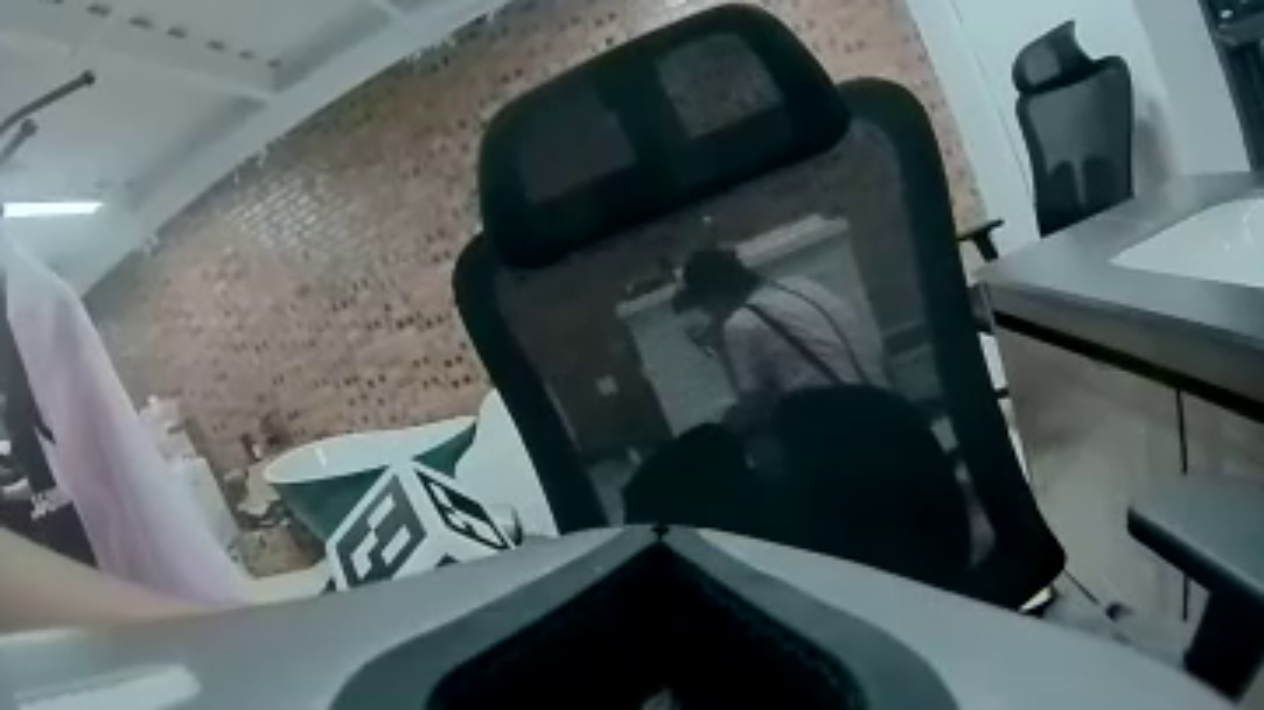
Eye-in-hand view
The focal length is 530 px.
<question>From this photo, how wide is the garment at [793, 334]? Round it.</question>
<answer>0.14 m</answer>
